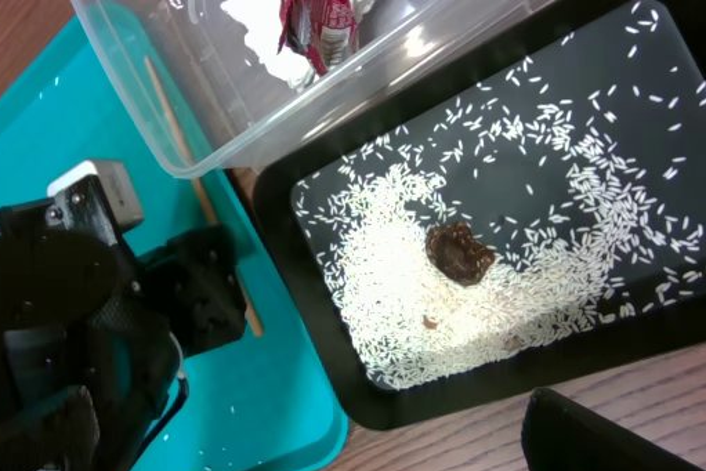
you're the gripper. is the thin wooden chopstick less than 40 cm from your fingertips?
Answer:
Yes
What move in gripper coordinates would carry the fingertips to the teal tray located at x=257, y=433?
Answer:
Left by 4.2 cm; down by 21.7 cm; forward by 19.6 cm
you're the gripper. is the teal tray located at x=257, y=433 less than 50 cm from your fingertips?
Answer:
Yes
